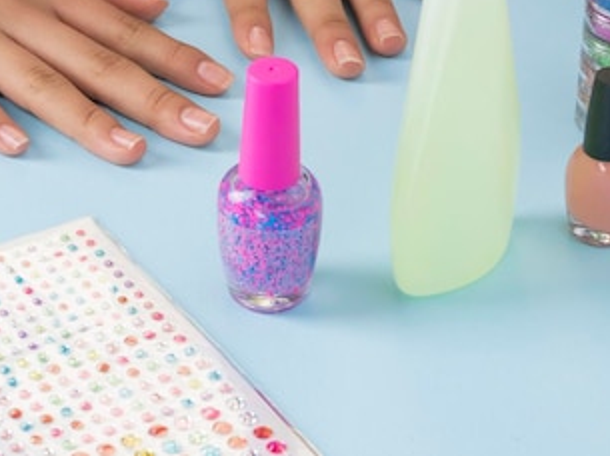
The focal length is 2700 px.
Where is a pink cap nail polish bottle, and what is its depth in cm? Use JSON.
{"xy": [269, 197], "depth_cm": 86.4}
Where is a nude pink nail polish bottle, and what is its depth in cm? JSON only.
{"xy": [605, 167], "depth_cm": 89.4}
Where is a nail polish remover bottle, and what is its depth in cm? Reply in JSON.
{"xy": [463, 59], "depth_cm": 85.7}
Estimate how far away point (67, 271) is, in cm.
90.2
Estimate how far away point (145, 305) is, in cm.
88.8
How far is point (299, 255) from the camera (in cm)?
87.5
